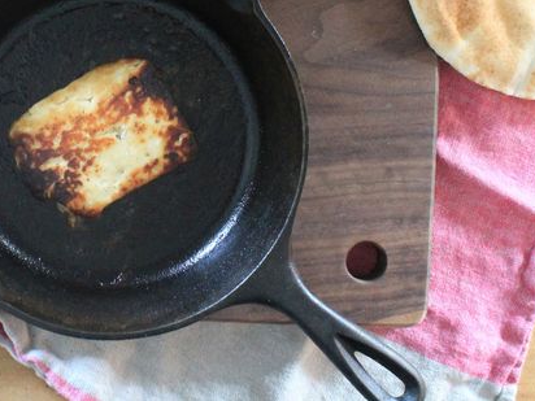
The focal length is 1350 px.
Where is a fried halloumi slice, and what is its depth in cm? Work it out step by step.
Location: (100, 138)
Opposite edges: (20, 169), (177, 108)
Span in pixels = √((177 − 20)² + (169 − 108)²) = 168 px
Real span ≈ 9.3 cm
Distance from the camera = focal length × real span ÷ span in pixels = 1350 × 9.3 ÷ 168 = 74.7 cm
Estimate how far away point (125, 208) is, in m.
0.738
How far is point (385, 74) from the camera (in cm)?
72.4
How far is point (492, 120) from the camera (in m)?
0.758
